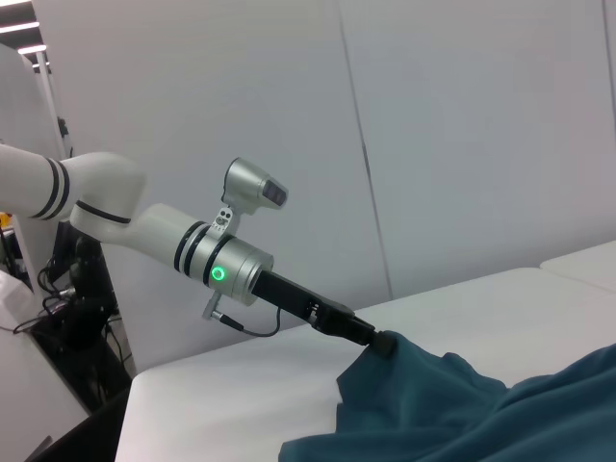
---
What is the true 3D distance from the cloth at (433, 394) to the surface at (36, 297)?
59.9 in

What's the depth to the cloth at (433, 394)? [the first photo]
22.1 in

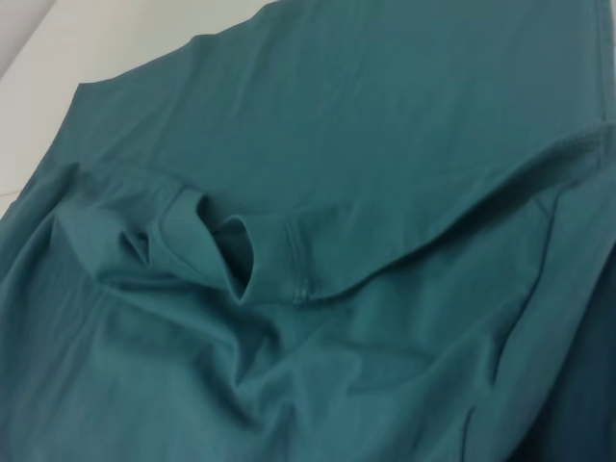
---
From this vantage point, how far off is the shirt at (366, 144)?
14.6 in

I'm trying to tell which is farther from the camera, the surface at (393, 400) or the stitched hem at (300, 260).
The stitched hem at (300, 260)

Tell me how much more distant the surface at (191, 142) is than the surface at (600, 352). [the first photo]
13.8 in

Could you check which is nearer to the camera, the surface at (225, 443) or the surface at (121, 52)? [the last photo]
The surface at (225, 443)

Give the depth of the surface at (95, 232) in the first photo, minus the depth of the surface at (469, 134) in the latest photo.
11.6 in

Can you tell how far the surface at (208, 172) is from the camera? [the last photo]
17.4 in

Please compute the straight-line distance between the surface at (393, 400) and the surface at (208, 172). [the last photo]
9.9 in

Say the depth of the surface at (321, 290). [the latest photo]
12.4 in

